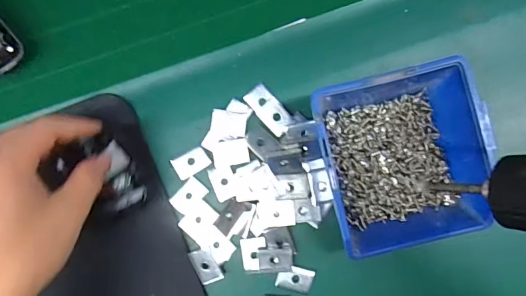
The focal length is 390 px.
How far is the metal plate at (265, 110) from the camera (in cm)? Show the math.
Endpoints: (252, 89), (287, 131)
True span: about 4.4 cm
Apparent span = sqrt((287 - 252)^2 + (131 - 89)^2) = 55 px
Distance from the camera = focal length * true span / apparent span = 390 * 4.4 / 55 = 31.2 cm
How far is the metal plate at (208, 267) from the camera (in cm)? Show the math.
Endpoints: (198, 250), (213, 282)
True span: about 2.9 cm
Apparent span = sqrt((213 - 198)^2 + (282 - 250)^2) = 35 px
Distance from the camera = focal length * true span / apparent span = 390 * 2.9 / 35 = 32.3 cm
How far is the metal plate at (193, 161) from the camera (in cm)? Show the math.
Endpoints: (175, 171), (207, 154)
True span: about 2.9 cm
Apparent span = sqrt((207 - 175)^2 + (171 - 154)^2) = 36 px
Distance from the camera = focal length * true span / apparent span = 390 * 2.9 / 36 = 31.4 cm
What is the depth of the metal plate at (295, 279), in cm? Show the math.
Endpoints: (277, 274), (312, 283)
True span: about 2.9 cm
Apparent span = sqrt((312 - 277)^2 + (283 - 274)^2) = 36 px
Distance from the camera = focal length * true span / apparent span = 390 * 2.9 / 36 = 31.4 cm
